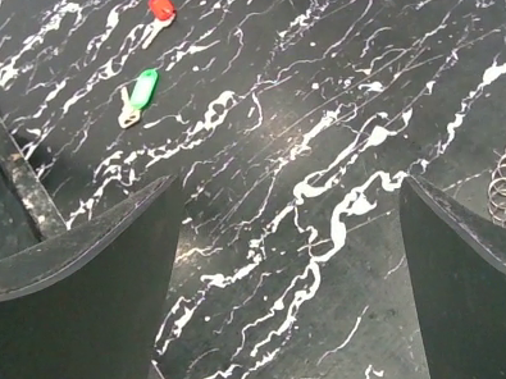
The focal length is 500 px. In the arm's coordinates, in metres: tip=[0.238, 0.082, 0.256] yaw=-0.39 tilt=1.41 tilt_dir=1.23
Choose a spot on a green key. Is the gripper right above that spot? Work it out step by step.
Green key: pixel (147, 81)
Where the gripper would land: (398, 322)
Offset right in the image ≈ -0.236 m
Offset up in the image ≈ 0.251 m
Image right, in the arm's axes = (cos(yaw), sin(yaw)) = (cos(-0.39), sin(-0.39)) = (0.925, -0.380)
Image up, in the arm's axes = (-sin(yaw), cos(yaw)) = (0.380, 0.925)
Move = offset right × image right + offset up × image up = -0.236 × (0.925, -0.380) + 0.251 × (0.380, 0.925) = (-0.123, 0.322) m
New position = tip + move = (0.238, 0.082) + (-0.123, 0.322) = (0.115, 0.404) m
Distance to move = √((-0.123)² + 0.322²) = 0.345 m
Lined up (within 0.02 m)? 0.345 ≥ 0.02, so no
